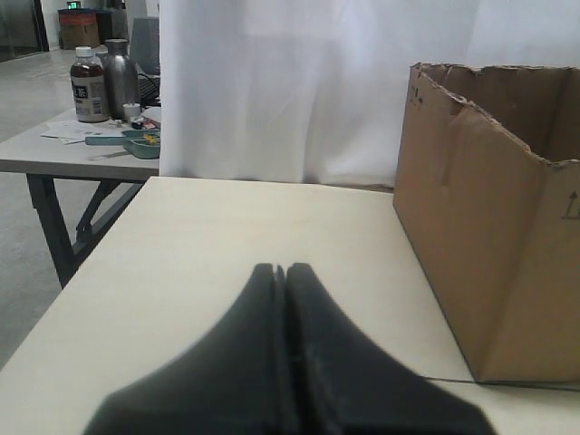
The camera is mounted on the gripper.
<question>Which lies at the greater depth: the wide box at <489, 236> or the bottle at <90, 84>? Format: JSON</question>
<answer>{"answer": "bottle"}</answer>
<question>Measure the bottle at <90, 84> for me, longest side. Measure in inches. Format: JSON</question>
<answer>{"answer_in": 6.7}</answer>
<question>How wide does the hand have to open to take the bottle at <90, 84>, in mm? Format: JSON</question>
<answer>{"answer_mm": 71}</answer>
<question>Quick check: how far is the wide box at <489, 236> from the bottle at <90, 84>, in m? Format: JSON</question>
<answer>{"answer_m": 0.910}</answer>
